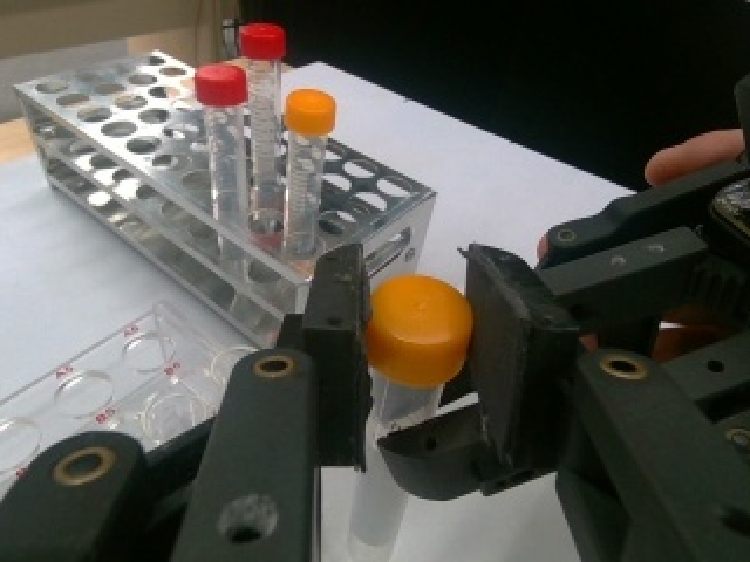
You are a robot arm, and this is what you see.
- Set the gripper width for the red cap at pixel [219, 78]: how wide is it?
- 1.9 cm
- In this picture, how far from the camera is the red cap at pixel [219, 78]?
- 19.9 cm
